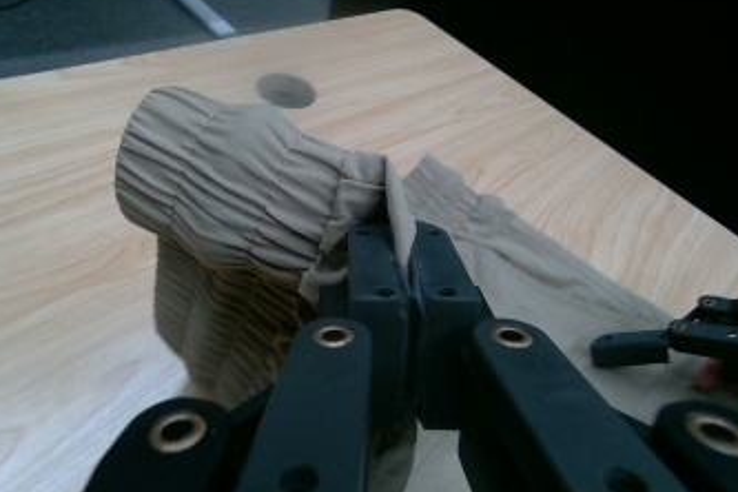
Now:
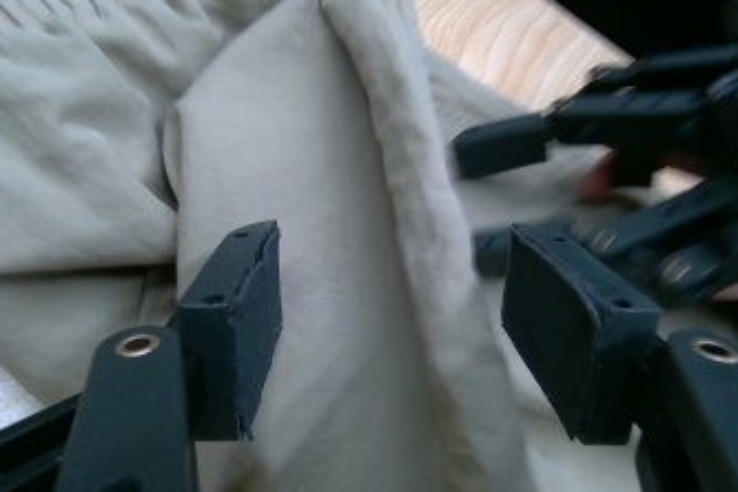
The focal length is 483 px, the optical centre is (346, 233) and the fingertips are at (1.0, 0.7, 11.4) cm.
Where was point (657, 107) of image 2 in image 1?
out of view
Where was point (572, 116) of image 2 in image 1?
[686, 336]
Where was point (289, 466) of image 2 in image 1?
out of view
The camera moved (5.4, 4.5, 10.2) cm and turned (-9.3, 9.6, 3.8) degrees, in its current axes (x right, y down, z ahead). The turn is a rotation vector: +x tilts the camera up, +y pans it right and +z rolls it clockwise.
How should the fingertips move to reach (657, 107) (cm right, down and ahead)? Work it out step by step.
Same point in image 1: out of view, so can't triangulate
Depth by eye: about 17.8 cm
Right of the camera = (x - centre x) * depth / focal length = (657 - 346) * 17.8 / 483 = 11.5 cm
Down from the camera = (y - centre y) * depth / focal length = (107 - 233) * 17.8 / 483 = -4.6 cm
Offset = (right, down, depth) - fingertips = (11.5, -4.6, 17.8) - (1.0, 0.7, 11.4) = (10.5, -5.3, 6.4) cm
If I closed now, would that point be between the fingertips? no
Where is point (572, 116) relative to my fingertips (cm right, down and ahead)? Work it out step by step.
Same point in image 1: (686, 336)
Lens distortion: small
Corrected for the turn = (686, 336) rotated by (9.3, -9.6, -3.8) degrees = (575, 233)
Shift in y = 233 - 116 = 117 px
Pixels from centre = 233 - 233 = 0 px
Depth = (focal length * move down - pixels from centre * move ahead) / shift = (483 * 4.5 - 0 * 10.2) / 117 = (2173.5 - 0) / 117 = 2173.5 / 117 = 18.6 cm
Right of the camera = (x - centre x) * depth / focal length = (572 - 346) * 18.6 / 483 = 8.7 cm
Down from the camera = (y - centre y) * depth / focal length = (116 - 233) * 18.6 / 483 = -4.5 cm
Offset = (right, down, depth) - fingertips = (8.7, -4.5, 18.6) - (1.0, 0.7, 11.4) = (7.7, -5.2, 7.2) cm
If I closed now, would that point be between the fingertips? no
